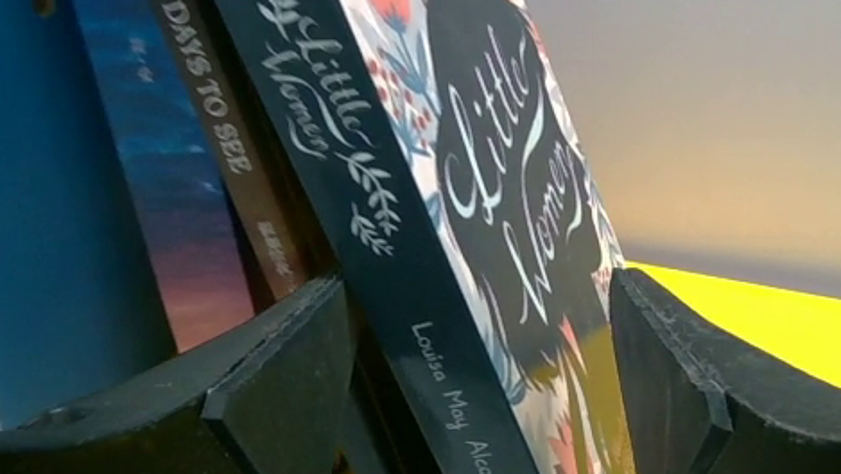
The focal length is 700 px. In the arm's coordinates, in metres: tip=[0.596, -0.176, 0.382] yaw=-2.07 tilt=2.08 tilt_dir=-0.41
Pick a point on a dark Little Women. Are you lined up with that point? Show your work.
Dark Little Women: pixel (470, 124)
Where the gripper would land if lowered vertically: (483, 282)
Error right in the picture ≈ -0.008 m
Error up in the picture ≈ 0.023 m
Picture right, in the arm's axes = (cos(yaw), sin(yaw)) = (cos(-2.07), sin(-2.07)) = (-0.479, -0.878)
Picture up, in the arm's axes = (-sin(yaw), cos(yaw)) = (0.878, -0.479)
Move = error right · picture right + error up · picture up = -0.008 · (-0.479, -0.878) + 0.023 · (0.878, -0.479) = (0.024, -0.004) m
Goal = tip + move = (0.596, -0.176) + (0.024, -0.004) = (0.620, -0.180) m
Length of the move = √(0.024² + (-0.004)²) = 0.024 m
Lined up (within 0.02 m)? 0.024 ≥ 0.02, so no
